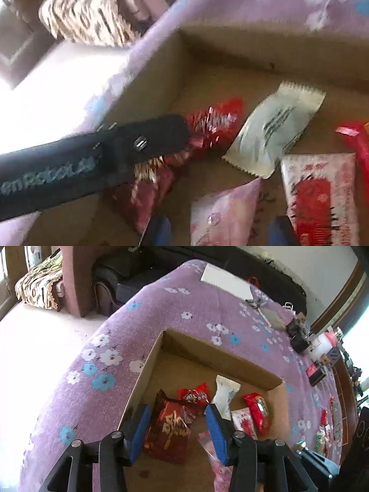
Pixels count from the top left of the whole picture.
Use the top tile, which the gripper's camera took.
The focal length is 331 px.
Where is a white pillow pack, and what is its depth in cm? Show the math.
Position in the image: (277, 129)
Edges: (252, 111), (296, 141)
Size in pixels = √((296 - 252)² + (141 - 111)²) = 53 px
True size ≈ 2.9 cm
Distance = focal length · true size / size in pixels = 331 · 2.9 / 53 = 18.1 cm
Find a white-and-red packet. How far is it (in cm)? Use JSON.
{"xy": [322, 199], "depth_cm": 14.2}
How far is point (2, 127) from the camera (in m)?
2.203
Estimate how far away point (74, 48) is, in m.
2.299
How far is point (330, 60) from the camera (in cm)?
17.4
